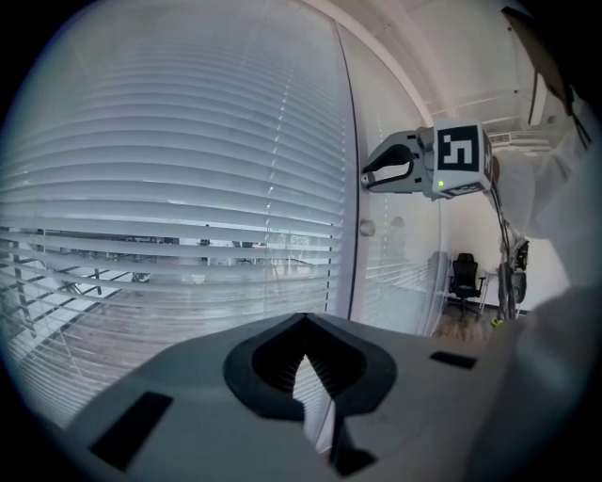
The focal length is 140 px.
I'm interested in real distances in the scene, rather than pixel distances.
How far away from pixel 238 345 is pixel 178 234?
0.151 meters

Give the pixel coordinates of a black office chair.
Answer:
[463,278]

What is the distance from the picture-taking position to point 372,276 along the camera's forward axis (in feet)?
1.096

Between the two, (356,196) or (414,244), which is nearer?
(356,196)

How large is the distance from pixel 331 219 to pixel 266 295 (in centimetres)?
16.8

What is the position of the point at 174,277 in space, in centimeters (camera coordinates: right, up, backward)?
(-15.3, -4.2, -13.3)

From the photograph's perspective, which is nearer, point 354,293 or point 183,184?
point 183,184

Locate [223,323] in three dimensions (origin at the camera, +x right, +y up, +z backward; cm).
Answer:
(-10.7, -11.0, -16.2)

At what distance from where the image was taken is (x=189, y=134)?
0.428 feet

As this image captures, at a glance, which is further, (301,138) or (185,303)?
(301,138)

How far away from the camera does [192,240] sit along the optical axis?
0.475 feet

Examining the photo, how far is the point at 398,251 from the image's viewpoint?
41.6 cm

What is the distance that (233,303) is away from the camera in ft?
0.560

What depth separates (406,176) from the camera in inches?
7.11

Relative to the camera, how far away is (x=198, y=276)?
5.84 inches

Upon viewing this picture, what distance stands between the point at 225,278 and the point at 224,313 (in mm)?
50

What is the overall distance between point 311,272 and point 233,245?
131 millimetres

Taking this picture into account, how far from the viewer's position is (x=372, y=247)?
32.9 cm
